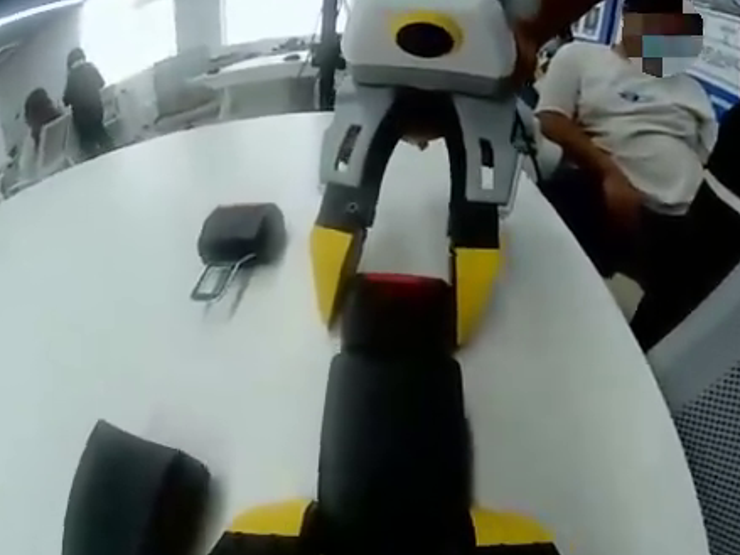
Prompt: Tell me how far into the scene the spot at [390, 299] sits, measured from the camera. Use inches. Round it.
Response: 6 inches

Prompt: Report the depth value at the spot at [213, 304]. Use inches. Round it.
Response: 8 inches

Prompt: What's the camera-distance offset of the spot at [135, 218] beyond the spot at [639, 518] in inches? Round it.
Response: 7 inches

Prompt: Distance of the spot at [150, 91] from the lens in inches? Round it.
Response: 109 inches

Prompt: How long would a straight line from the spot at [135, 218] to the spot at [639, 518] be in inches? Round it.
Response: 17 inches

Prompt: Estimate the distance that separates the spot at [213, 304] and the spot at [685, 382]. Use inches. Round it.
Response: 11 inches

Prompt: Depth reading at the spot at [685, 382] in inches? Round it.
Response: 6 inches

Prompt: Estimate the camera's range to the spot at [208, 341]. Use inches. Round it.
Response: 7 inches

